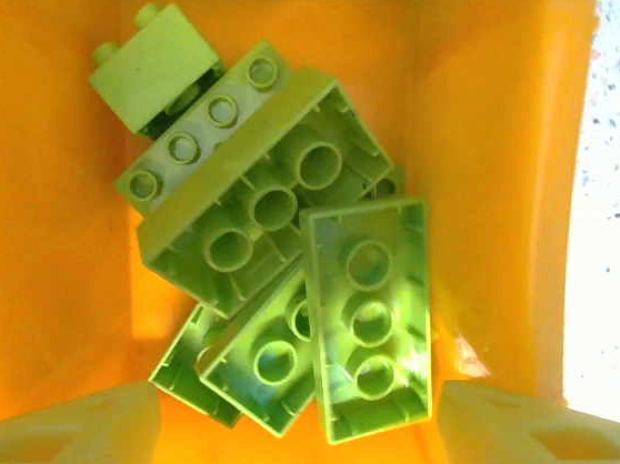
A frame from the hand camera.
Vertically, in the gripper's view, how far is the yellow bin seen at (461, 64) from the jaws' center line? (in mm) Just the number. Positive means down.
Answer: -64
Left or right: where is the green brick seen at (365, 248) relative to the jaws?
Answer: right
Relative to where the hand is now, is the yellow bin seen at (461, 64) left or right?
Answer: right
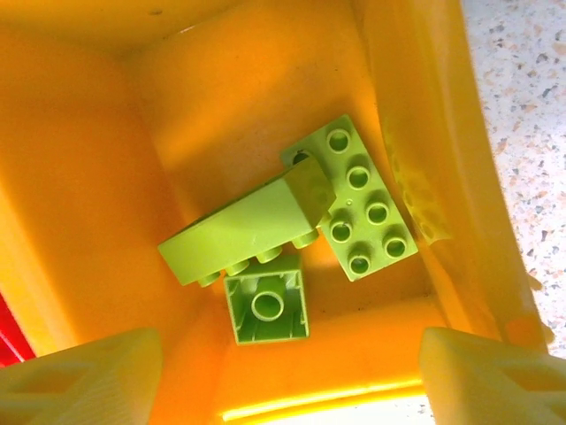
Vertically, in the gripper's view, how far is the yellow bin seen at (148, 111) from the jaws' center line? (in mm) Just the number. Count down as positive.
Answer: -46
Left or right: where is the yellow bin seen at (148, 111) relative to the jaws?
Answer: left
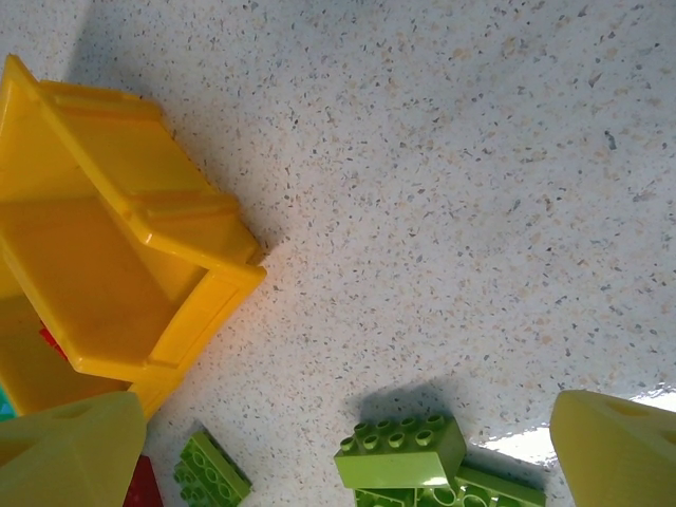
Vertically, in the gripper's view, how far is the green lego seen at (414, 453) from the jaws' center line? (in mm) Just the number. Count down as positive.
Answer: 103
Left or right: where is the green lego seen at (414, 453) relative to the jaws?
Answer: right
